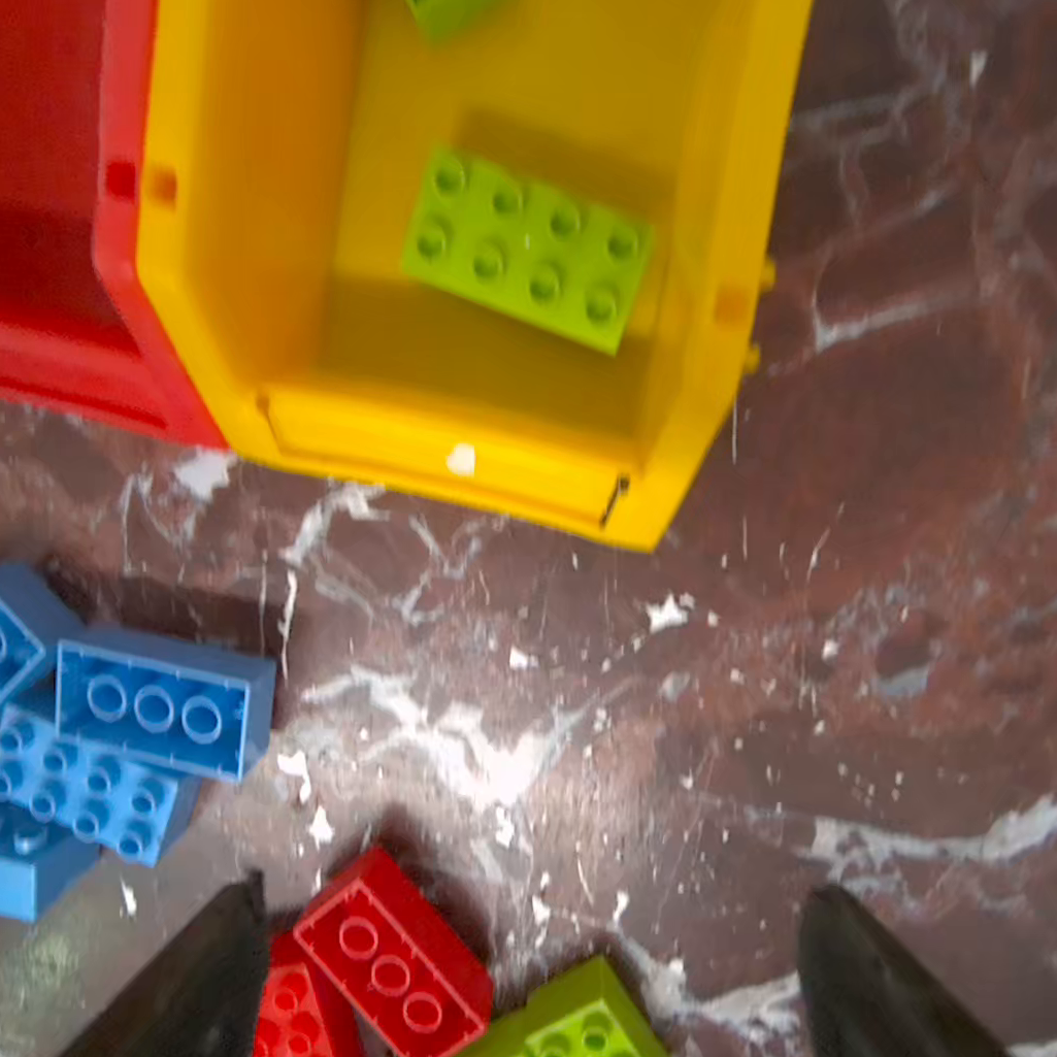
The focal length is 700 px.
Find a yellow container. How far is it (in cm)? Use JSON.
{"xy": [621, 81], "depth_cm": 19.3}
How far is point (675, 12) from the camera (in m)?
0.189
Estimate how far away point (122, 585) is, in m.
0.242
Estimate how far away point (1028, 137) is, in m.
0.191
